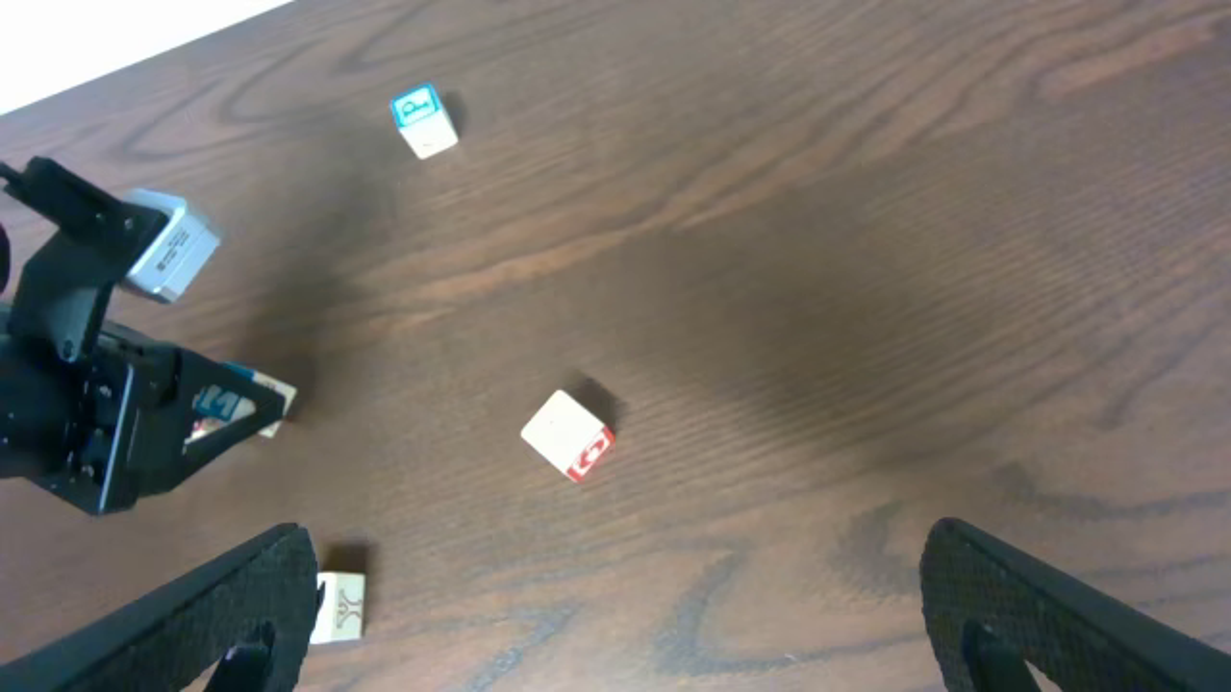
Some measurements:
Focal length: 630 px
Could you tell me whether the red-and-white block at (566,433) would fit into a gap 6 centimetres wide? Return a boolean.
True
Depth to the red-and-white block at (566,433), please. A rough figure will do. Write numbers in words.
Thirty centimetres
